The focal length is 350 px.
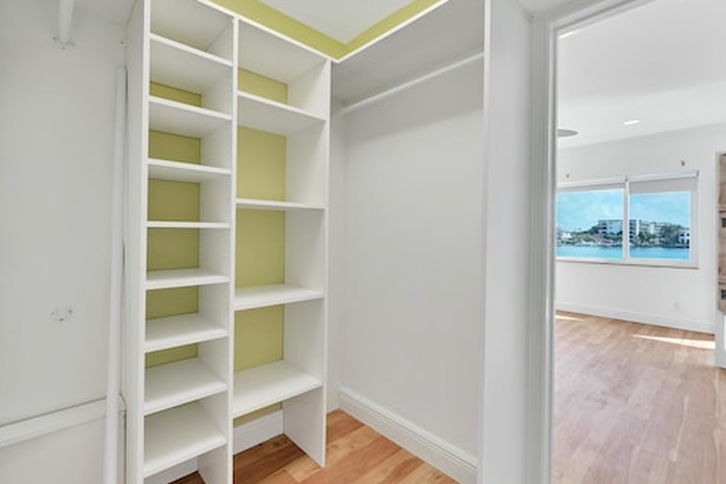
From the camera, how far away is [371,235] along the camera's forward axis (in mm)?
2350

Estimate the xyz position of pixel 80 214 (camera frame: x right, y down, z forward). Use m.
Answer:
(-1.23, -0.12, 1.45)

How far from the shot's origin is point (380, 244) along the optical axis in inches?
90.5

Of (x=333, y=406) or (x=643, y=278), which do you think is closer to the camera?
(x=333, y=406)

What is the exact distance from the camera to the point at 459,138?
189cm

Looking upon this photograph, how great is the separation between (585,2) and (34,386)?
2.72m

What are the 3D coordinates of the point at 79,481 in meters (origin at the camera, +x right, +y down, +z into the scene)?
(-1.15, 0.96, 1.41)

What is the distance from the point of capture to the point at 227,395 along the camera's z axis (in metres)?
1.54

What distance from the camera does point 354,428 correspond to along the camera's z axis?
233cm

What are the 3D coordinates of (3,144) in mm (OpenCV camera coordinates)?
(-1399, -381, 1269)

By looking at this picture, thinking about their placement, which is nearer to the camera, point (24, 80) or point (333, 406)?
point (24, 80)

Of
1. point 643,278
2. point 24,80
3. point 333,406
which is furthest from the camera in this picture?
point 643,278

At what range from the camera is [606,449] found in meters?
2.27

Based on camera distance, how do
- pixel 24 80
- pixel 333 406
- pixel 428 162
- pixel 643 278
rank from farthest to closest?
pixel 643 278
pixel 333 406
pixel 428 162
pixel 24 80

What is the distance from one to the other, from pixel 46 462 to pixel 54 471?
49 mm

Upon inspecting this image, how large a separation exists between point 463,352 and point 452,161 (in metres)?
1.03

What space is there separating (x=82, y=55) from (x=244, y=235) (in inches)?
43.3

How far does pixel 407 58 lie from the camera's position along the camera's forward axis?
1892 mm

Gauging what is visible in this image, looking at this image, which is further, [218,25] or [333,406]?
[333,406]

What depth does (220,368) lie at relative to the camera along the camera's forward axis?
1.58 m

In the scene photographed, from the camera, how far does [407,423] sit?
2159mm

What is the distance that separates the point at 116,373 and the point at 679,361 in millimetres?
4905

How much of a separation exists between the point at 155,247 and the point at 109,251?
0.19 meters
